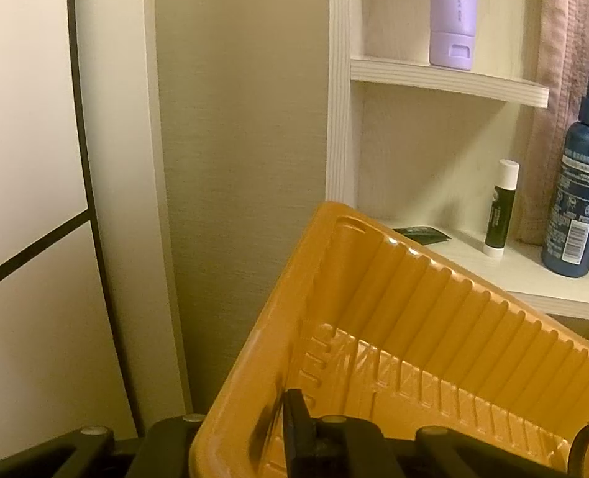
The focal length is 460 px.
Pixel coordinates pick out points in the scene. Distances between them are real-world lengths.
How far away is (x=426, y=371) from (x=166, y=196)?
250 millimetres

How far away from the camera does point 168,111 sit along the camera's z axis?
37.4 centimetres

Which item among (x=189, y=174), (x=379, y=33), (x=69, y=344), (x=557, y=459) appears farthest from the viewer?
(x=189, y=174)

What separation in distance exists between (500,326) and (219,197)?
257 millimetres

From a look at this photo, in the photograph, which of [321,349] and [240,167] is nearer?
[321,349]

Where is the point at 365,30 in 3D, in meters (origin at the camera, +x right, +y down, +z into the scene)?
(0.052, -0.152, 0.311)

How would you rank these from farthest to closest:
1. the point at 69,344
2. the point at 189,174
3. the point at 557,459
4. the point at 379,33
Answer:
the point at 189,174 → the point at 69,344 → the point at 379,33 → the point at 557,459

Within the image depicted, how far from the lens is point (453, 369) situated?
0.852 feet

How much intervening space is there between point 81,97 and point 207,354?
29.3cm

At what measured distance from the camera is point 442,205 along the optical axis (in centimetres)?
36.1

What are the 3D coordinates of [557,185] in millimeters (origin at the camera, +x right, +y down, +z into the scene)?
(202, -45, 317)

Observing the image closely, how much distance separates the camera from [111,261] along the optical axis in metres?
0.40

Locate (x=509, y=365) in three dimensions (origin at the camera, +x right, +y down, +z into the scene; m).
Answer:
(0.132, 0.074, 0.254)

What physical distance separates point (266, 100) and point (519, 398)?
28.8cm

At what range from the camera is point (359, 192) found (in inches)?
14.60

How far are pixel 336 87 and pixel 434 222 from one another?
161 millimetres

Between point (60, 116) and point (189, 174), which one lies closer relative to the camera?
point (60, 116)

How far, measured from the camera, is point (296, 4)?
1.070 ft

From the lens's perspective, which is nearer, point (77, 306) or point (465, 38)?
point (465, 38)

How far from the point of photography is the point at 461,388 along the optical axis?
0.26 metres

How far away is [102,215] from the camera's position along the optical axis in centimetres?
38.2

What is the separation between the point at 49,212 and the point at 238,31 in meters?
0.20

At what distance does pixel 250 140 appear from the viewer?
1.246 feet
